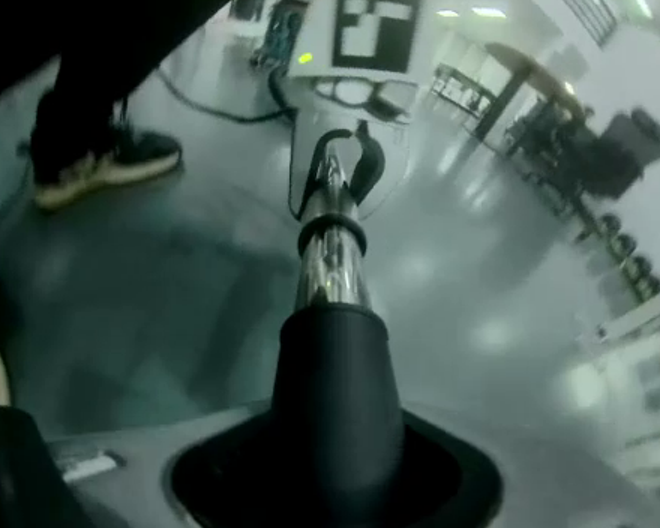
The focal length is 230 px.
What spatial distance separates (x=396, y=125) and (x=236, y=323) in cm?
26.6

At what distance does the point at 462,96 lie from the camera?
324.4cm

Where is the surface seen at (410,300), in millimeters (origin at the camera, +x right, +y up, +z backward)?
(127, -57, -340)

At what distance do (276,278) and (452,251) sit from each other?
1.209ft

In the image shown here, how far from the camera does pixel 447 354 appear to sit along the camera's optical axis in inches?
11.64

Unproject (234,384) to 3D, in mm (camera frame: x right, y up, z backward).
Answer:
(-106, -130, -218)

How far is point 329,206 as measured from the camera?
0.479 feet

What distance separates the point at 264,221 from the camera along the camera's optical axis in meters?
0.36

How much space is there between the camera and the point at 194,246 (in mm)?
305

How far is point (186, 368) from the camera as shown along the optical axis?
0.706 ft

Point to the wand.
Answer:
(330,263)

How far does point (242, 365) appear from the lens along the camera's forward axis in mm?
232

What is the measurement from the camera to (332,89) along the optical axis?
0.460 ft

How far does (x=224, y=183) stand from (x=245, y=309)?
0.26 metres

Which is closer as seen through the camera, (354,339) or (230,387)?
(354,339)

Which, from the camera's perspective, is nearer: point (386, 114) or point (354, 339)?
point (354, 339)

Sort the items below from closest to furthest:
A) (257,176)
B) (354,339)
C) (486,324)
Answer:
(354,339), (486,324), (257,176)

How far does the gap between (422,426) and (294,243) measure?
309 mm
